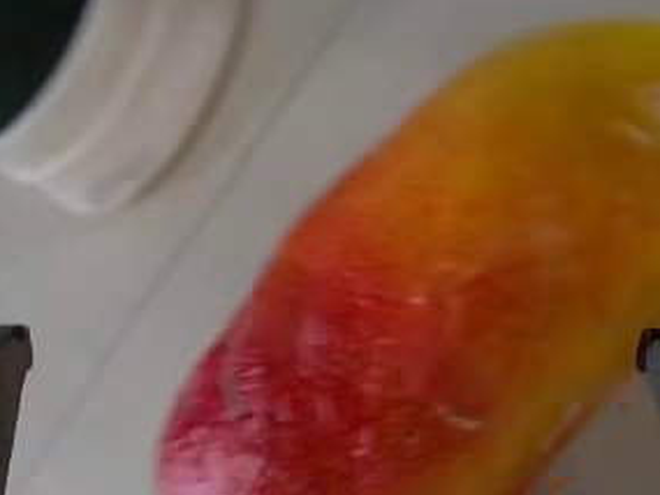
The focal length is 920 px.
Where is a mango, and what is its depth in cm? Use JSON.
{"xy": [473, 304], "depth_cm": 11.4}
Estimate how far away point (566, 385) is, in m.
0.115
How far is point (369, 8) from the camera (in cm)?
21.1
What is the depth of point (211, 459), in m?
0.139
